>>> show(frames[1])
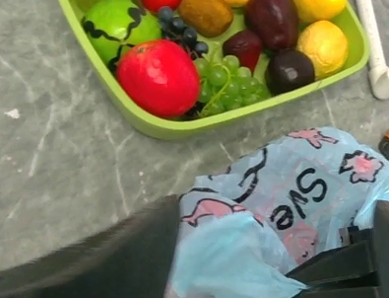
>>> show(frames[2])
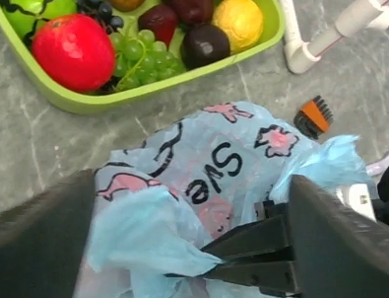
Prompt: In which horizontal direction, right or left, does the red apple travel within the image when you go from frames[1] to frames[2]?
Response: Left

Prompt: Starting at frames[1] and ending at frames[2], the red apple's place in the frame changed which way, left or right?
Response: Left

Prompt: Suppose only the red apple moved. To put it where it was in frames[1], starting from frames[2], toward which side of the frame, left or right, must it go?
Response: Right

